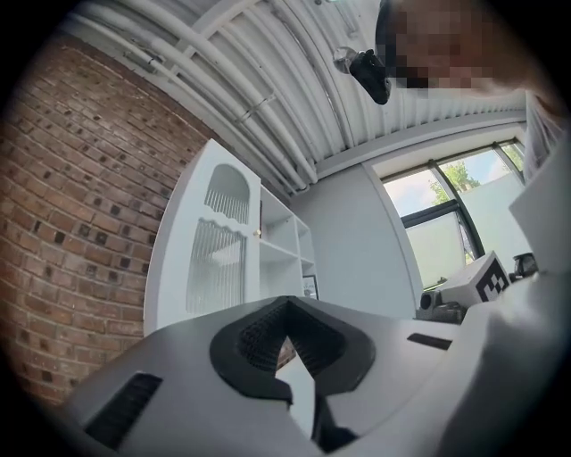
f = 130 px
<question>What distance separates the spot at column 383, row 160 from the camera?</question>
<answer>1.32 m</answer>
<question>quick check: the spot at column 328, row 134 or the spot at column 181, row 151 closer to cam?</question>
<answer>the spot at column 181, row 151</answer>
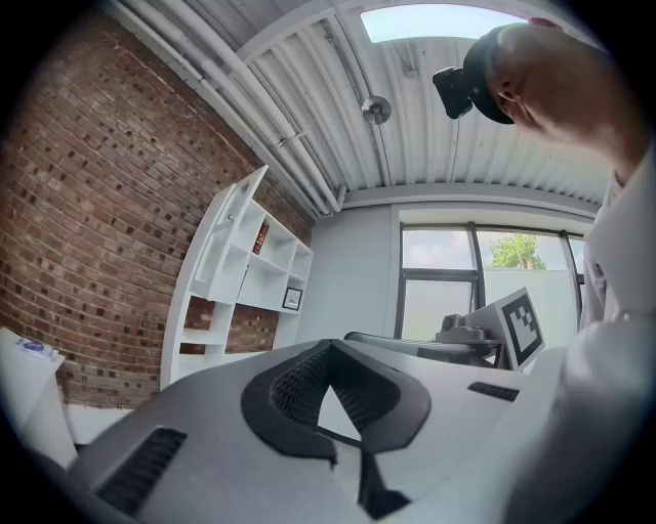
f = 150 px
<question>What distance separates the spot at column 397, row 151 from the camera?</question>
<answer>1.32 m</answer>
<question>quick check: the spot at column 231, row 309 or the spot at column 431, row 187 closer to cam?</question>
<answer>the spot at column 231, row 309</answer>
